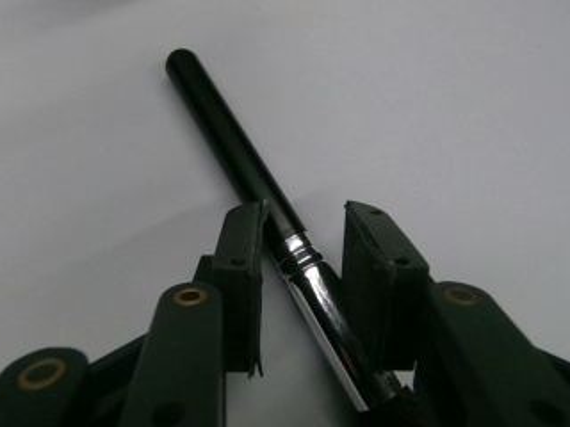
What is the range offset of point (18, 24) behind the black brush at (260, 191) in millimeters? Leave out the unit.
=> 33
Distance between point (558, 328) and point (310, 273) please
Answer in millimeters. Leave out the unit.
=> 81
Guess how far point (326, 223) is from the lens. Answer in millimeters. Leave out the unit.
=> 118
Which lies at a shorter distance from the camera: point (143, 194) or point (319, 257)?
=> point (319, 257)
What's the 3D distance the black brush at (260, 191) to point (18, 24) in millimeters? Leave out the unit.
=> 111
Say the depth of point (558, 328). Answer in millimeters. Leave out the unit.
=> 116
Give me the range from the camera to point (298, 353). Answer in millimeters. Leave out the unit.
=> 102
